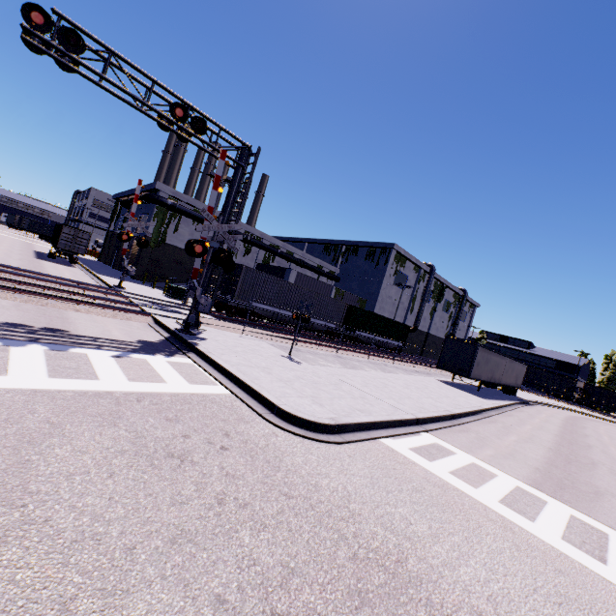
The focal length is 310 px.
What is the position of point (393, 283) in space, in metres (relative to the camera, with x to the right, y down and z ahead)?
(13.75, -3.89, 49.94)

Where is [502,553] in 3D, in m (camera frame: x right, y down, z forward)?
(2.95, 3.72, 4.69)

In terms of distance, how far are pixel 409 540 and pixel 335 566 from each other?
1.45 m

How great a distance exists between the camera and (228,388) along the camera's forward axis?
8226 mm

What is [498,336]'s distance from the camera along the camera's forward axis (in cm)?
7580

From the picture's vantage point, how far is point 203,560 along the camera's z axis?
3070 millimetres

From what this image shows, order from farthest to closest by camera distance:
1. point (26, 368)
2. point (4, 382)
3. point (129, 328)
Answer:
1. point (129, 328)
2. point (26, 368)
3. point (4, 382)

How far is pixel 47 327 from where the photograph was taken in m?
8.89

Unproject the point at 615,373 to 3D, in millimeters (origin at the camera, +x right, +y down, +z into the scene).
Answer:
(59454, 12722, 59722)

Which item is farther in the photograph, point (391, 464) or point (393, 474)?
point (391, 464)

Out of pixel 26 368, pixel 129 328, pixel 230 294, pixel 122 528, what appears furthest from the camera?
pixel 230 294

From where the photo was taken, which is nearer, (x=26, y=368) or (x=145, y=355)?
(x=26, y=368)

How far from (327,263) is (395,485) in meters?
47.1

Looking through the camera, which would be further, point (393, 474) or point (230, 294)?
point (230, 294)

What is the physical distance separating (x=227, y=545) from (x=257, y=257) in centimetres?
4129

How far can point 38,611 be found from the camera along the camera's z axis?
7.42ft

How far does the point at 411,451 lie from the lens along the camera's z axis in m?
7.86

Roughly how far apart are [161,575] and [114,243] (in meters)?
51.5

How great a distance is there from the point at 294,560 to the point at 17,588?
2394mm

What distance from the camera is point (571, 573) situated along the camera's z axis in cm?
471

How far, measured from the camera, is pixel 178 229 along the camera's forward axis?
35796 millimetres

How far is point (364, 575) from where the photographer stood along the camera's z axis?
3.48m

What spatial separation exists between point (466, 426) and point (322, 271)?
39597 millimetres
